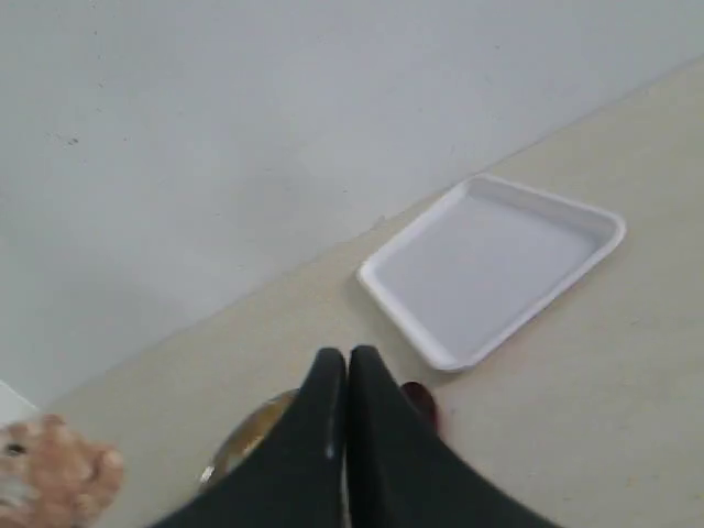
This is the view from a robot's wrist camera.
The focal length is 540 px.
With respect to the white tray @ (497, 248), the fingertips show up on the left side of the frame.
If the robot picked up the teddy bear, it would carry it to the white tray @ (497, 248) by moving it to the right in the frame.
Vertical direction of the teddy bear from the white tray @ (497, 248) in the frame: down
